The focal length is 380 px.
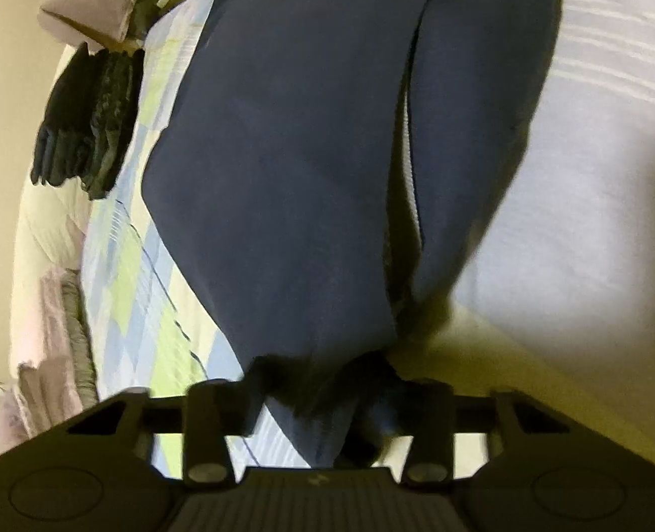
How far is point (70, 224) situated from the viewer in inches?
40.69

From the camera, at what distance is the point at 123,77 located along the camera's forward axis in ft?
2.341

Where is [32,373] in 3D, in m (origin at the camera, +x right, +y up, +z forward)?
(-0.681, -0.236, 0.629)

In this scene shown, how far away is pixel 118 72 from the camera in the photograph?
0.711 meters

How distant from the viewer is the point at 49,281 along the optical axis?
2.981 ft

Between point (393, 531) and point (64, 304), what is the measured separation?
1.122 m

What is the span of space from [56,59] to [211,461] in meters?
1.394

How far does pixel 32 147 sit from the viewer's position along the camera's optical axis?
95.6 centimetres

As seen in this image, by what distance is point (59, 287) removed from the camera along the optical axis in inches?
35.81

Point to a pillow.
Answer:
[90, 0]

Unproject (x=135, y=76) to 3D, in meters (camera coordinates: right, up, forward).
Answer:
(-0.463, 0.467, 0.730)

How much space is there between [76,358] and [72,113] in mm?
573

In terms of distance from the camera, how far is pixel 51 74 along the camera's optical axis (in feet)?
2.844

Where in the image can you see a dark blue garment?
(285, 165)

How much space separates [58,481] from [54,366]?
0.884 meters

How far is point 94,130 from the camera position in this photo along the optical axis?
2.176ft
